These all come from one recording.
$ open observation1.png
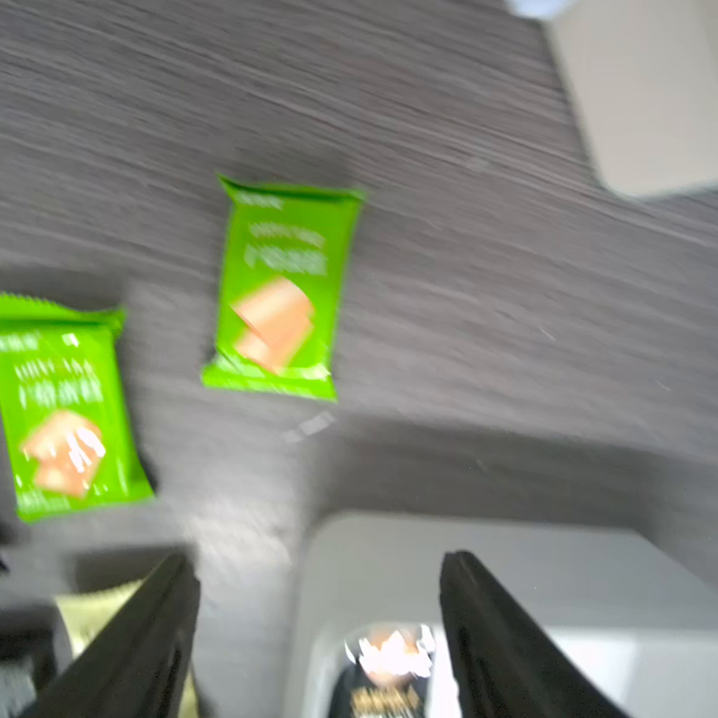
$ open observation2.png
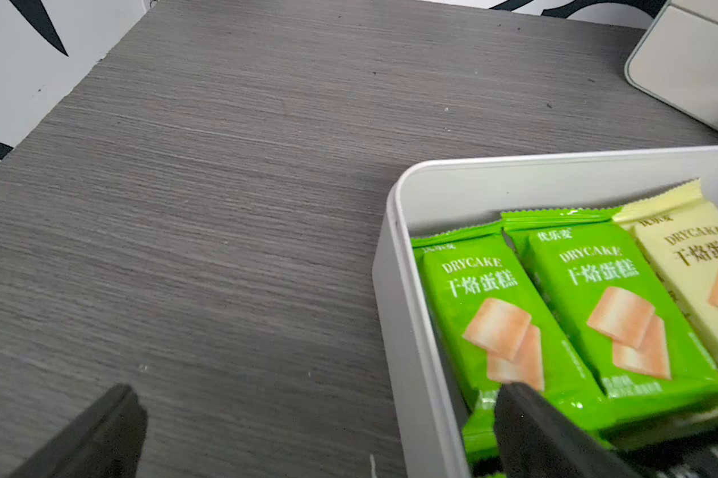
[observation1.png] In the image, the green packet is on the left.
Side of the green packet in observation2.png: right.
